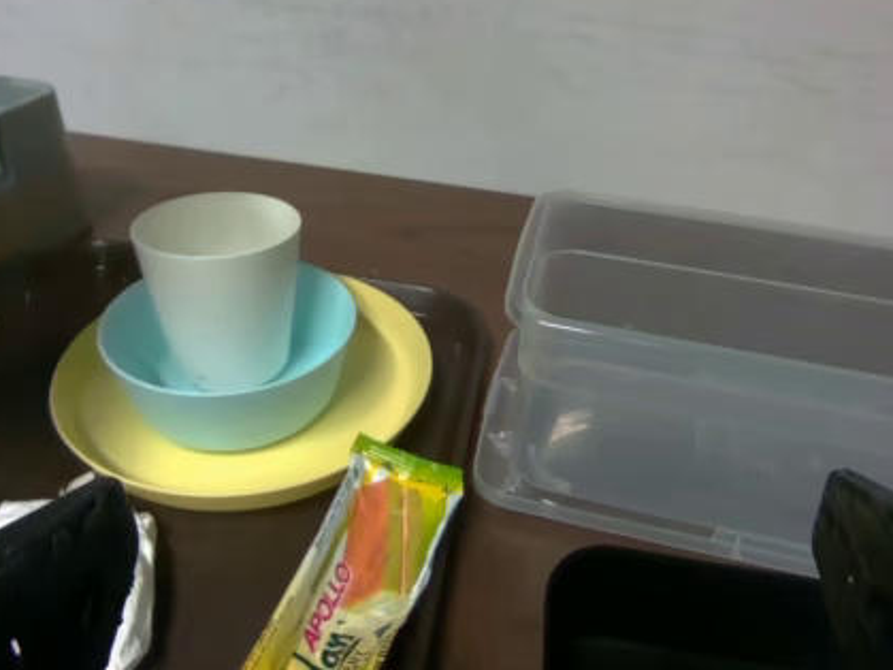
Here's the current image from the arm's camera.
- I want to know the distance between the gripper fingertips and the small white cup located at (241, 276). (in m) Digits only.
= 0.225
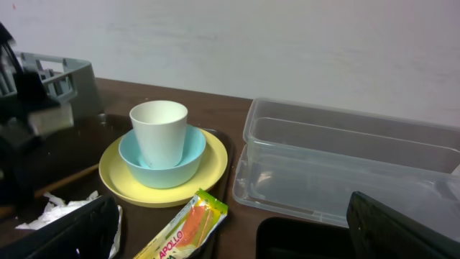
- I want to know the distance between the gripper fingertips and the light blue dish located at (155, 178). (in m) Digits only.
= 0.228
